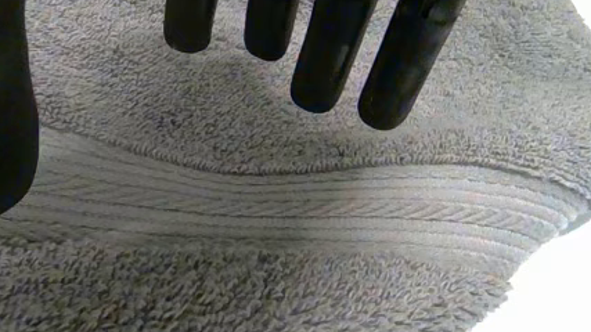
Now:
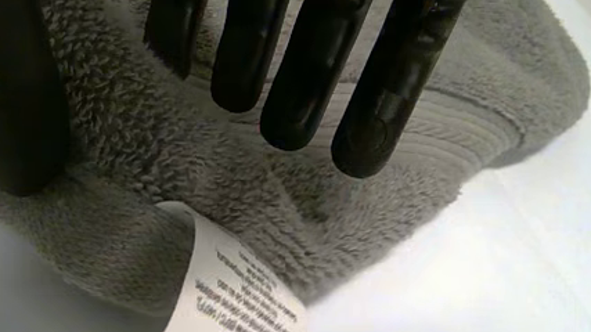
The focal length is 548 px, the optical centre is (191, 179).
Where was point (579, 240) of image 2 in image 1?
out of view
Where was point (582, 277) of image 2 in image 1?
out of view
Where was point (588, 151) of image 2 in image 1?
out of view
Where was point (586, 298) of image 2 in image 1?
out of view
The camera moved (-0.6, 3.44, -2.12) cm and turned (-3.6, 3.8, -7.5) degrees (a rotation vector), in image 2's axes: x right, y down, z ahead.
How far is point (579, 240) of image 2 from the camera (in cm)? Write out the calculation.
Same point in image 1: out of view, so can't triangulate
Depth by eye ≈ 23.2 cm
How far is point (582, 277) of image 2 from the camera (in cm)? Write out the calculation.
Same point in image 1: out of view, so can't triangulate
Depth by eye ≈ 21.8 cm
